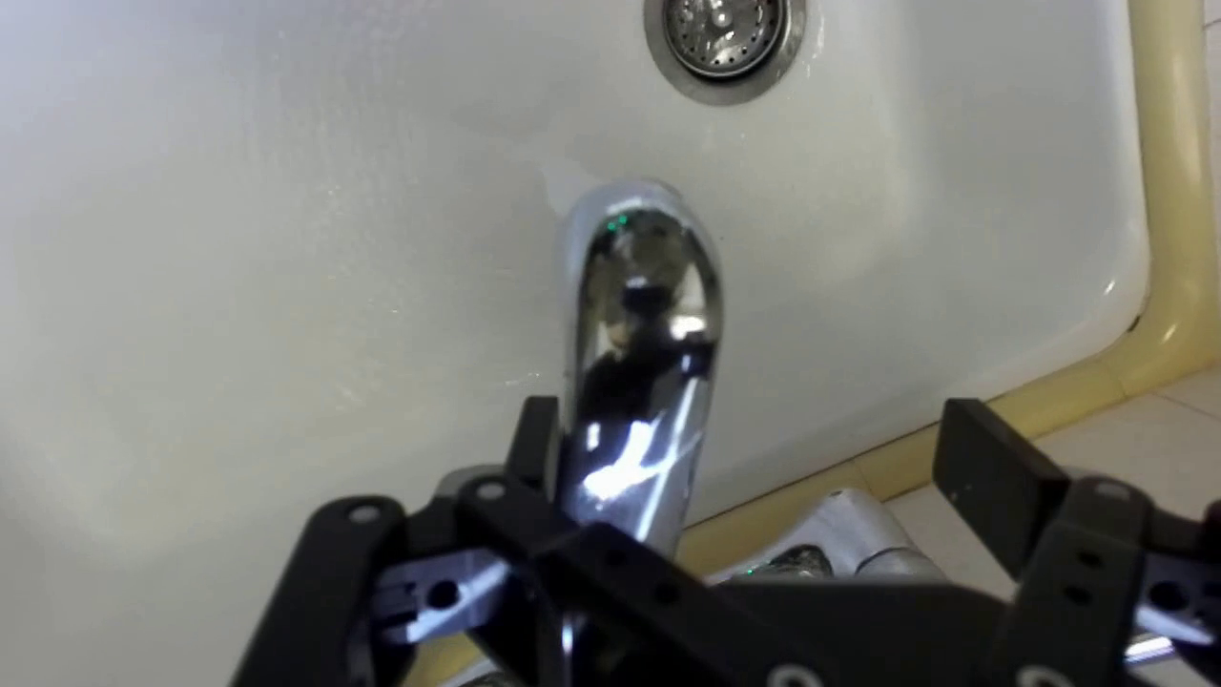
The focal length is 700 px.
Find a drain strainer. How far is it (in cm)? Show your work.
Position in the image: (722, 31)
Opposite edges: (667, 39), (776, 39)
Size in pixels = 776 - 667 = 109 px
Physical size ≈ 7.6 cm
Distance = focal length * physical size / size in pixels = 700 * 7.6 / 109 = 48.8 cm
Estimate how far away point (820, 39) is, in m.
0.480
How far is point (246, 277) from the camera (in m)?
0.459
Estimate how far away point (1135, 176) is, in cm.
38.3
